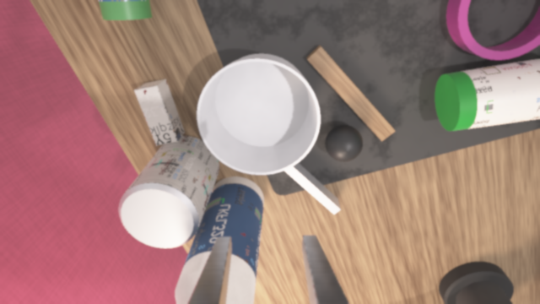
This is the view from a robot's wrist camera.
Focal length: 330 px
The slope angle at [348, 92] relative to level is 0 degrees.
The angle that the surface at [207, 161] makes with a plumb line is 0 degrees.
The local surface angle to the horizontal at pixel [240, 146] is 83 degrees.
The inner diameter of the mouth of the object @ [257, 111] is 111 millimetres.
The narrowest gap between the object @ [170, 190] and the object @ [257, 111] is 22 millimetres.
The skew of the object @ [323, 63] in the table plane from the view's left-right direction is 45 degrees.
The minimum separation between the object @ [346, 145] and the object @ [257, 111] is 22 millimetres.
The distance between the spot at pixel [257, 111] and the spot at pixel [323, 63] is 86 millimetres.
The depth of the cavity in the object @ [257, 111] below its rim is 51 millimetres.
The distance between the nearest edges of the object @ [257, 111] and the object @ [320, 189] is 9 millimetres.
